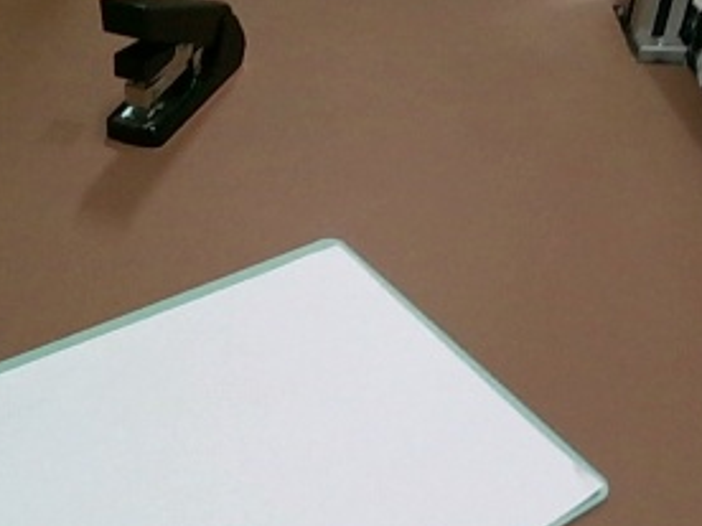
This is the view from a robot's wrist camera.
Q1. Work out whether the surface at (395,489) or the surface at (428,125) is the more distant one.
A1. The surface at (428,125).

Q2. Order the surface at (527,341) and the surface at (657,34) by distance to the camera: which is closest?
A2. The surface at (527,341).

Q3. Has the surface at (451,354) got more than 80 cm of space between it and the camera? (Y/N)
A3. N.

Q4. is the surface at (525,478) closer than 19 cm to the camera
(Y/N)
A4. N.

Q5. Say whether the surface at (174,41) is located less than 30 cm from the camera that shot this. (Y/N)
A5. N.

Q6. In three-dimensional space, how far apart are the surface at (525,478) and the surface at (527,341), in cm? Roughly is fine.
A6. 10 cm.

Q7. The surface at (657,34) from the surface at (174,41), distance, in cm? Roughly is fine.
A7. 39 cm.

